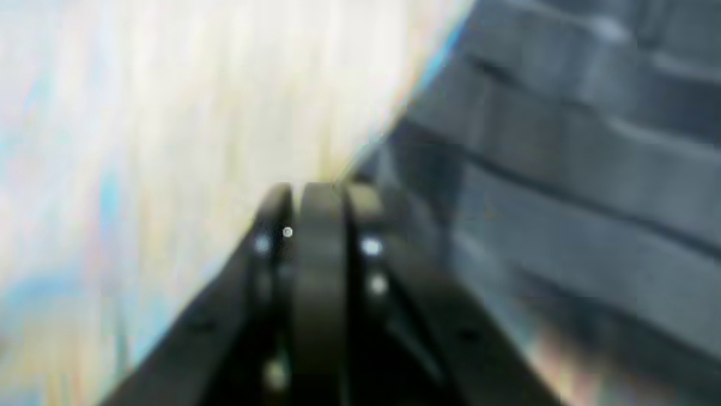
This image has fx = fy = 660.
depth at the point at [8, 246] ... 0.17 metres
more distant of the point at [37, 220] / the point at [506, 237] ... the point at [506, 237]
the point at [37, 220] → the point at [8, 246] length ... 0.01 metres
